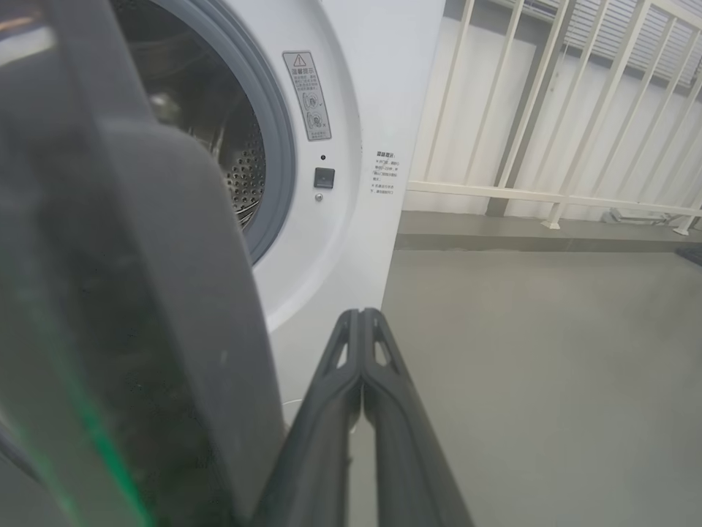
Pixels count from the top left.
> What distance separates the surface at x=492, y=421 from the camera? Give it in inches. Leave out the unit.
26.9
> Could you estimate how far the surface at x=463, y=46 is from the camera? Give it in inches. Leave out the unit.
44.4
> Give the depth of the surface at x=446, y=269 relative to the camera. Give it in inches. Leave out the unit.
47.5
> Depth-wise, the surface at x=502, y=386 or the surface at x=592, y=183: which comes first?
surface at x=502, y=386
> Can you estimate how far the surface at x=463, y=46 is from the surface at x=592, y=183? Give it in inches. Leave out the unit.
32.1
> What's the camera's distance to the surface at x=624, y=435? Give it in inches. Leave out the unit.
27.2
